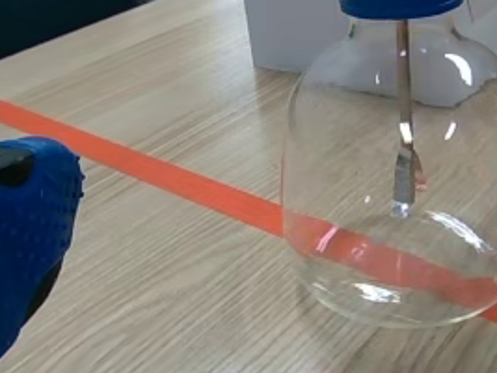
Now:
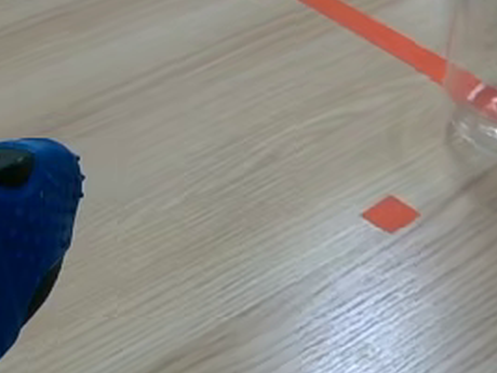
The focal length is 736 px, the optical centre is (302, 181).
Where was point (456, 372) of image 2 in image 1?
out of view
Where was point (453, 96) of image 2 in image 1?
[298, 248]
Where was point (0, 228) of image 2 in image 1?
on the gripper
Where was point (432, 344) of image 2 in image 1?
out of view
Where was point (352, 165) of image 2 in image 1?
[181, 371]
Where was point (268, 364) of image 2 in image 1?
out of view
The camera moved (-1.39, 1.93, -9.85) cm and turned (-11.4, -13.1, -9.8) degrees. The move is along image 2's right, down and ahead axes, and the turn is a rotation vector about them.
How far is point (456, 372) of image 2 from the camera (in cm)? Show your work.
Match in image 1: out of view, so can't triangulate
Estimated depth ≈ 27.1 cm
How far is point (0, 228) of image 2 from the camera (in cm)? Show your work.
Match in image 1: it moves with the camera, so can't triangulate
Estimated depth ≈ 9.3 cm
